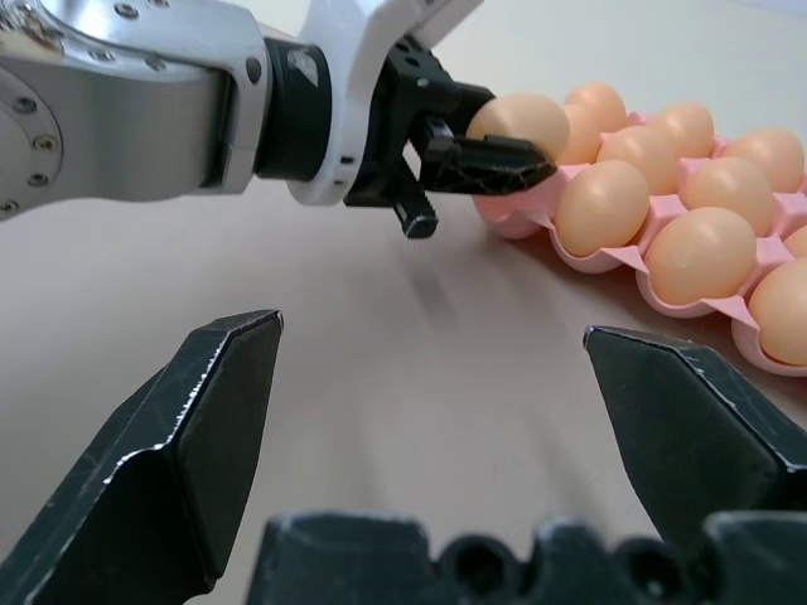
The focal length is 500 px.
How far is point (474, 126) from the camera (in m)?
0.220
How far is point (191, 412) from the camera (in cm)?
6.2
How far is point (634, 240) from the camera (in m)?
0.241
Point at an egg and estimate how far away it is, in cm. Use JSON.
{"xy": [701, 257], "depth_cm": 20.9}
